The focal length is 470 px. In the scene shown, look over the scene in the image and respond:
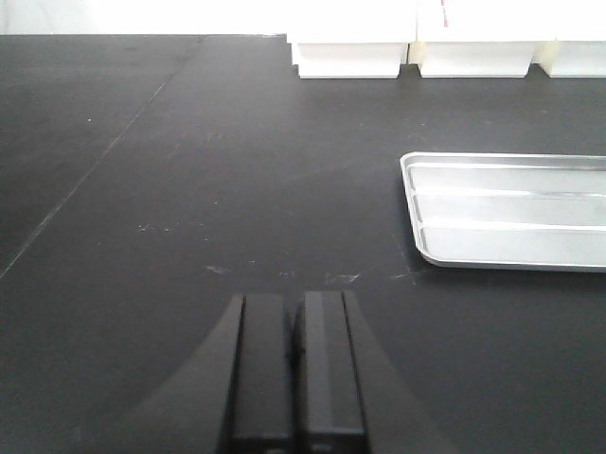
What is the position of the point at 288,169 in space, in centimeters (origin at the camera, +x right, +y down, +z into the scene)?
(-0.6, -3.4, 42.9)

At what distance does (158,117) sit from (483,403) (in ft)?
1.418

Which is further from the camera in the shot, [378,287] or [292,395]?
[378,287]

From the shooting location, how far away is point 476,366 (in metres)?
0.257

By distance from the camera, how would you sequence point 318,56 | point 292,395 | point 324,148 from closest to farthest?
point 292,395
point 324,148
point 318,56

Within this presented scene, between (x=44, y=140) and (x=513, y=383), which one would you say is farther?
(x=44, y=140)

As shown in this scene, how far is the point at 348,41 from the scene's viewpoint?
0.559 meters

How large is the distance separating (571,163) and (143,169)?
1.265 ft

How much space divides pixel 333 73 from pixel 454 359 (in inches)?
17.03

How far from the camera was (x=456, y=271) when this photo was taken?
31.5cm

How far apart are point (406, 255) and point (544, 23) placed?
0.397 meters

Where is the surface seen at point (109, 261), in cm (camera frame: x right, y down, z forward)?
(-13.2, 3.9, 33.3)

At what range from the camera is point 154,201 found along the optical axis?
1.286 feet

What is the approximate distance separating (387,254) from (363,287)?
37 mm

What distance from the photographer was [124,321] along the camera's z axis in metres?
0.290

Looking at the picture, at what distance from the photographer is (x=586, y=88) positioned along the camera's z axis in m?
0.553

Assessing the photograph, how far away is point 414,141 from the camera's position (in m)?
0.465

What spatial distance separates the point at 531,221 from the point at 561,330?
101 millimetres

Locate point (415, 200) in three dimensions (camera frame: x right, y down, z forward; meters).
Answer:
(0.098, -0.005, 0.379)

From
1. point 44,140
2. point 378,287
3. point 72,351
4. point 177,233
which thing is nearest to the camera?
point 72,351

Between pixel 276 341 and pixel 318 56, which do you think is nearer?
pixel 276 341

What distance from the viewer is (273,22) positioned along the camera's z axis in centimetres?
77.1

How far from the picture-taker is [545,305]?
290 millimetres
